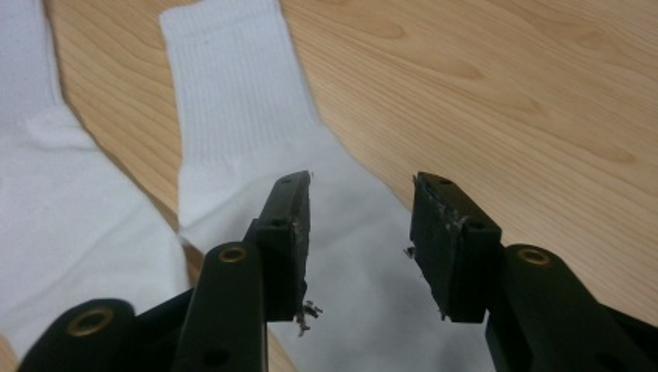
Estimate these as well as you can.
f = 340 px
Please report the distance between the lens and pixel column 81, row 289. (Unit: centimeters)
15 centimeters.
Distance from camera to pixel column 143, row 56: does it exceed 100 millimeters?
Yep.
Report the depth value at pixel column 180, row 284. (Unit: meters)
0.14 meters.
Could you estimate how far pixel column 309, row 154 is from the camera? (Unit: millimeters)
173 millimeters.
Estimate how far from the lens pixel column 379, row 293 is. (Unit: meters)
0.15 meters.
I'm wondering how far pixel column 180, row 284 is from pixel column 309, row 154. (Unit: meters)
0.08 meters.
